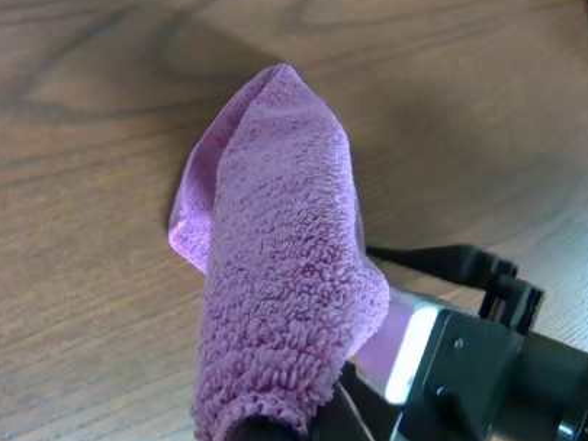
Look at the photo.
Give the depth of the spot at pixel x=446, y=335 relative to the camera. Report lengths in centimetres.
17.6 cm

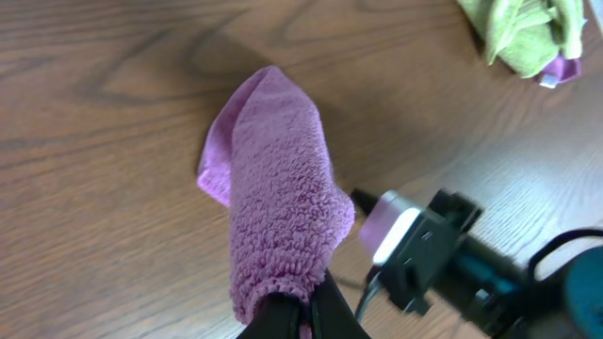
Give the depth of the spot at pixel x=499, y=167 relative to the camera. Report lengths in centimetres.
46.2 cm

